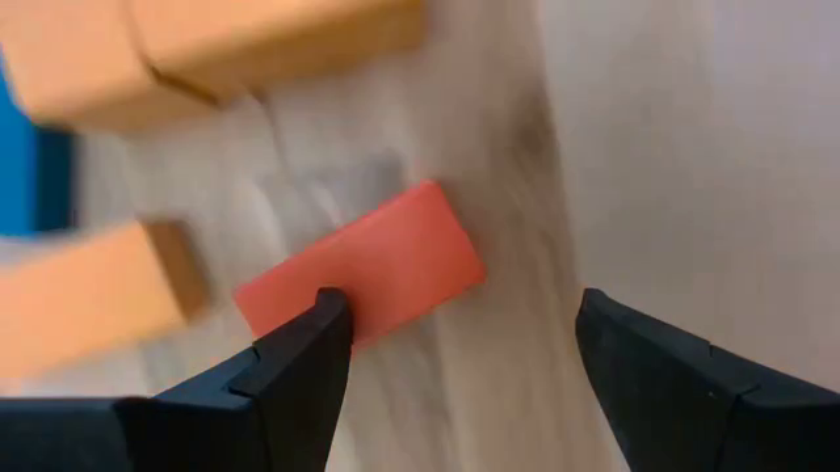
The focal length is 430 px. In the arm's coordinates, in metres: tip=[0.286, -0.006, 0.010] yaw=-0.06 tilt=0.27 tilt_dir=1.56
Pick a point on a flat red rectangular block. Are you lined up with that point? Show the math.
Flat red rectangular block: pixel (374, 268)
Spot straight below the gripper: (462, 313)
Error right in the picture: about -0.021 m
Error up in the picture: about 0.014 m
Picture right, in the arm's axes = (cos(yaw), sin(yaw)) = (cos(-0.06), sin(-0.06)) = (0.998, -0.060)
Picture up, in the arm's axes = (-sin(yaw), cos(yaw)) = (0.060, 0.998)
Move = error right * picture right + error up * picture up = -0.021 * (0.998, -0.060) + 0.014 * (0.060, 0.998) = (-0.020, 0.015) m
Target = tip + move = (0.286, -0.006) + (-0.020, 0.015) = (0.266, 0.009) m
Length of the move = sqrt((-0.020)^2 + 0.015^2) = 0.025 m
Lined up (within 0.02 m)? 0.025 >= 0.02, so no
